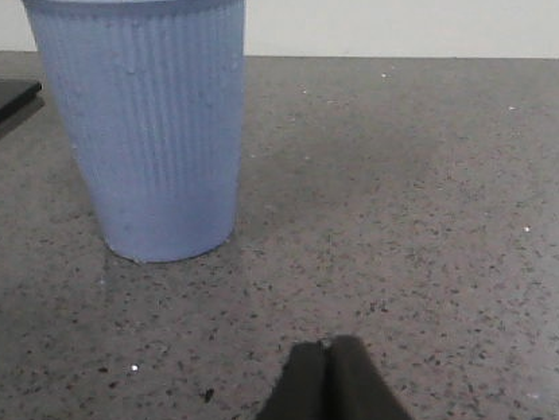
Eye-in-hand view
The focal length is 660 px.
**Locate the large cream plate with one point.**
Can't see any large cream plate.

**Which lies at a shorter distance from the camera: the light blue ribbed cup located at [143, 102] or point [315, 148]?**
The light blue ribbed cup located at [143, 102].

